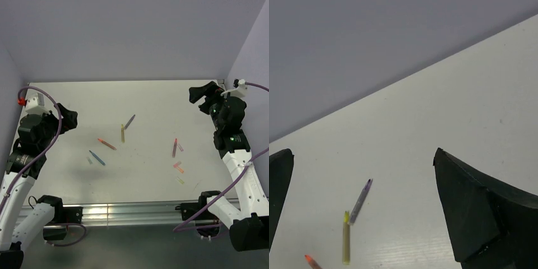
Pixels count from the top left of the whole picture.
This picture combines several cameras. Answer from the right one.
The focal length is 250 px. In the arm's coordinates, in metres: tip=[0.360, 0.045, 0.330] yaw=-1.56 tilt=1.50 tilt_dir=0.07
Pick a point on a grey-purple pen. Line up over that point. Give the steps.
Grey-purple pen: at (360, 201)
Spot straight below the gripper: (503, 238)
Offset right in the image ≈ -0.267 m
Offset up in the image ≈ 0.103 m
Image right, in the arm's axes = (cos(yaw), sin(yaw)) = (cos(-1.56), sin(-1.56)) = (0.011, -1.000)
Image up, in the arm's axes = (-sin(yaw), cos(yaw)) = (1.000, 0.011)
Move = offset right · image right + offset up · image up = -0.267 · (0.011, -1.000) + 0.103 · (1.000, 0.011) = (0.100, 0.268) m
Goal = tip + move = (0.360, 0.045) + (0.100, 0.268) = (0.460, 0.313) m
Length of the move = √(0.100² + 0.268²) = 0.286 m
Lined up before the move (within 0.02 m)? 0.286 ≥ 0.02, so no
